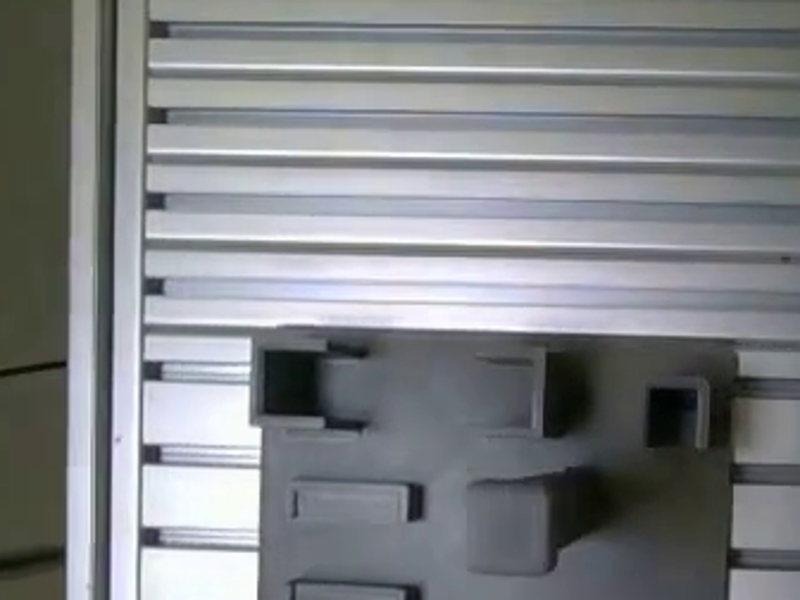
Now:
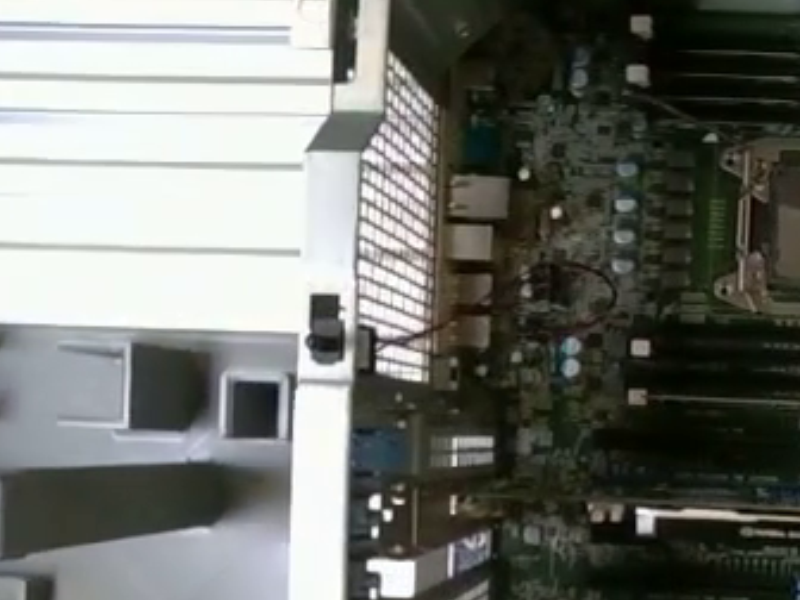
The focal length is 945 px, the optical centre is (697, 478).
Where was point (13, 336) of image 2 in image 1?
[383, 342]
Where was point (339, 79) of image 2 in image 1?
out of view
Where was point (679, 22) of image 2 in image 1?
out of view
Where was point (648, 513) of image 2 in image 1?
out of view
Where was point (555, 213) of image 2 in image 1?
out of view
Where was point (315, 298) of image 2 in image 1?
out of view
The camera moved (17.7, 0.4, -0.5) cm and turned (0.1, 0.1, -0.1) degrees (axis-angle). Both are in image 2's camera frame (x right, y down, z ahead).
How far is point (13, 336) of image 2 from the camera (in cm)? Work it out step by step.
In image 1: (383, 342)
Lens distortion: too large to triangulate
Depth ≈ 43.9 cm
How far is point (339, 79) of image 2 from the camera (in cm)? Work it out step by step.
In image 1: out of view, so can't triangulate
Depth ≈ 27.7 cm
